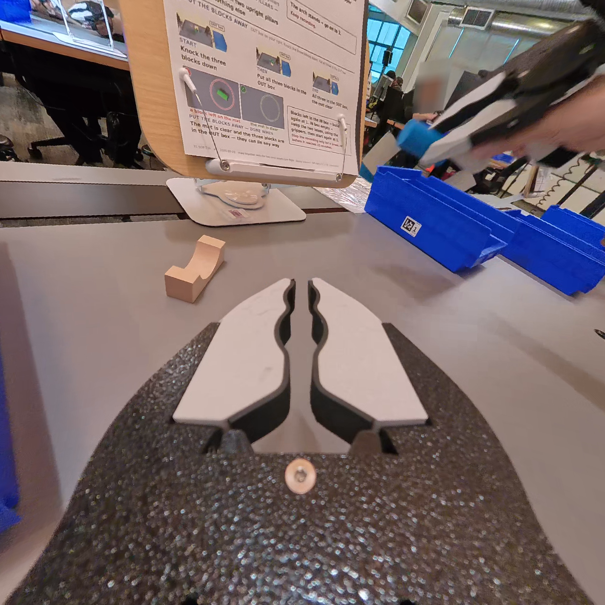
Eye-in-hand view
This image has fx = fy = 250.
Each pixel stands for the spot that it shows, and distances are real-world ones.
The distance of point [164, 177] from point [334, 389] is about 53.8 cm.
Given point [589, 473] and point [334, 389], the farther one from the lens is point [589, 473].
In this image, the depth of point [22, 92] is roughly 242.6 cm.
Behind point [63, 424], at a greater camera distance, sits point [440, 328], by 20.0 cm.
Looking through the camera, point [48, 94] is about 121.1 cm away.
